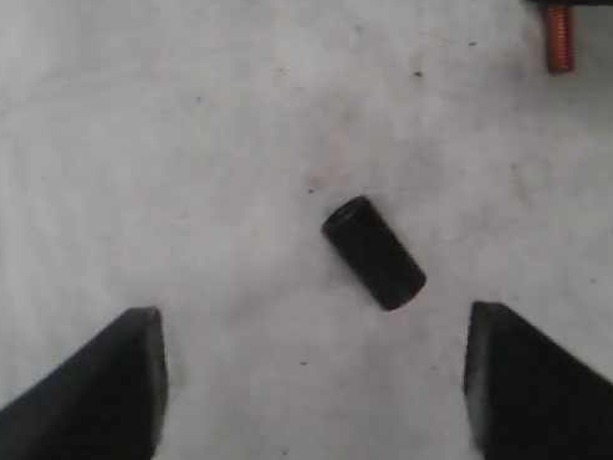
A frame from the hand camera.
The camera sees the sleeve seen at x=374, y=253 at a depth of 18.9 cm.
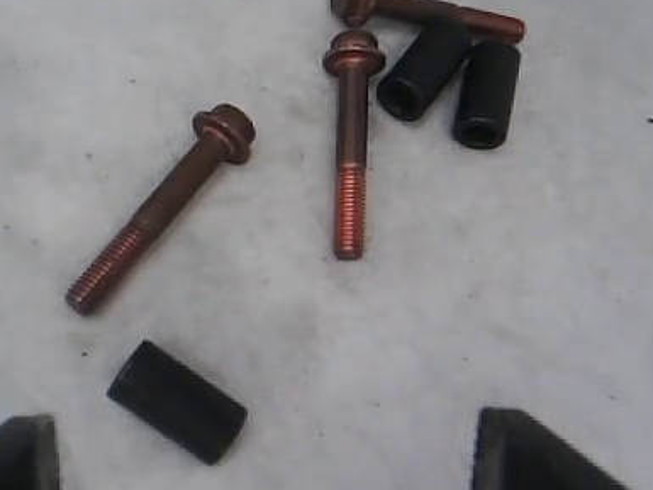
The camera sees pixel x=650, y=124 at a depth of 32.3 cm.
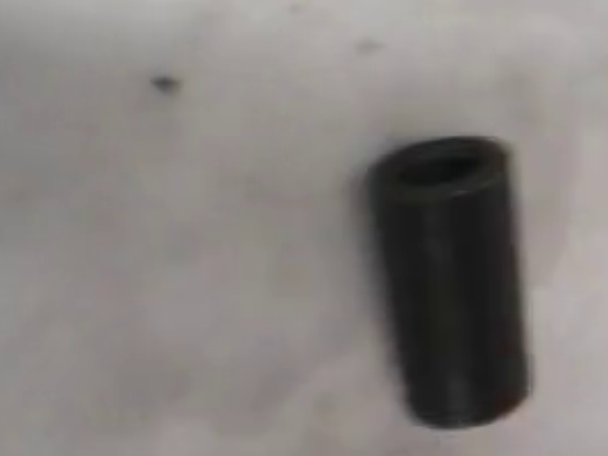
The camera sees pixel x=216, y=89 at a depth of 12.2 cm.
